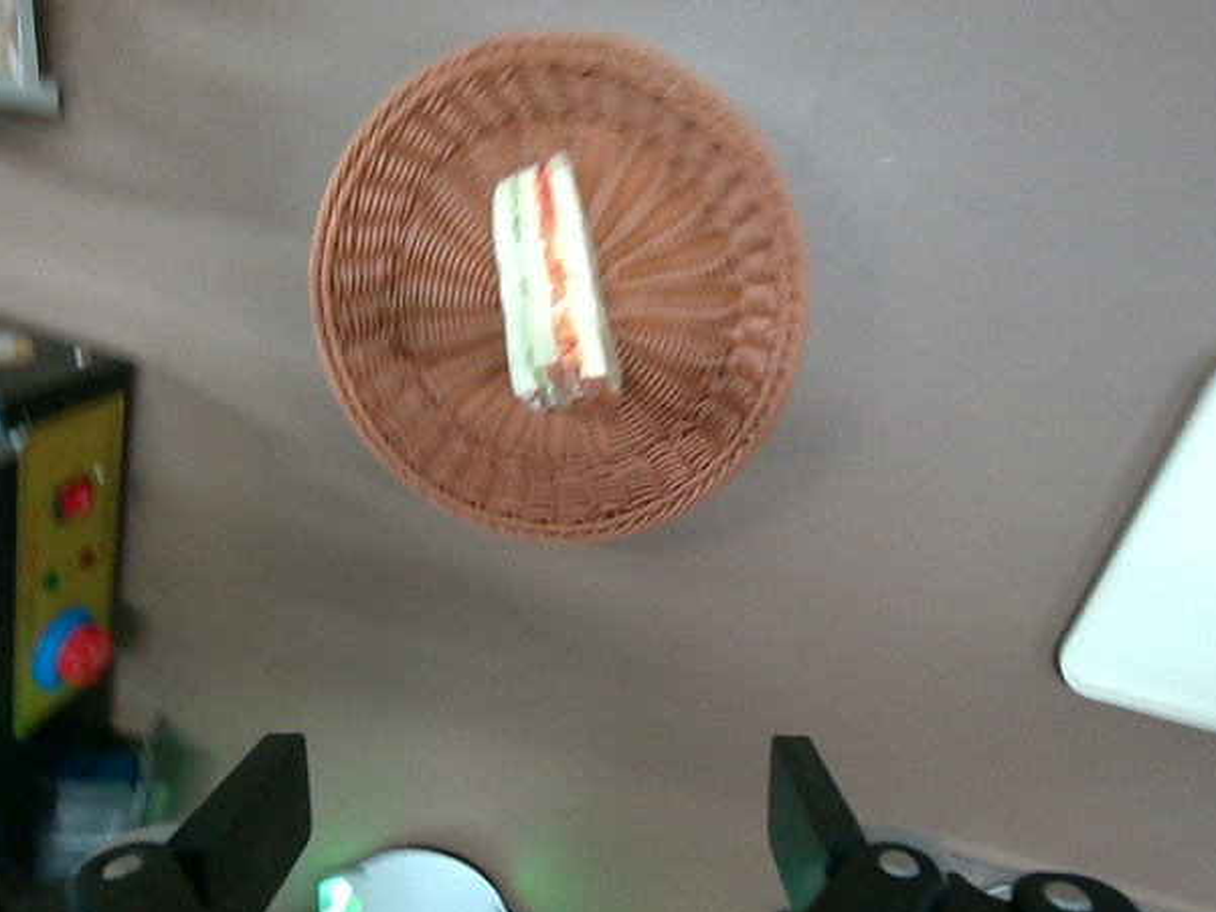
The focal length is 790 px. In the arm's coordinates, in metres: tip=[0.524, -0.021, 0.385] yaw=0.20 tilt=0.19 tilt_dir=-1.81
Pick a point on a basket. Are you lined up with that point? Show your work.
Basket: at (690, 213)
Going straight down, the gripper lands at: (629, 387)
Offset right in the picture ≈ 0.038 m
Offset up in the picture ≈ 0.108 m
Picture right, in the arm's axes = (cos(yaw), sin(yaw)) = (cos(0.20), sin(0.20)) = (0.980, 0.199)
Picture up, in the arm's axes = (-sin(yaw), cos(yaw)) = (-0.199, 0.980)
Move = offset right · picture right + offset up · picture up = 0.038 · (0.980, 0.199) + 0.108 · (-0.199, 0.980) = (0.016, 0.113) m
Goal = tip + move = (0.524, -0.021) + (0.016, 0.113) = (0.540, 0.092) m
Distance to move = √(0.016² + 0.113²) = 0.114 m
Lined up (within 0.02 m)? 0.114 ≥ 0.02, so no
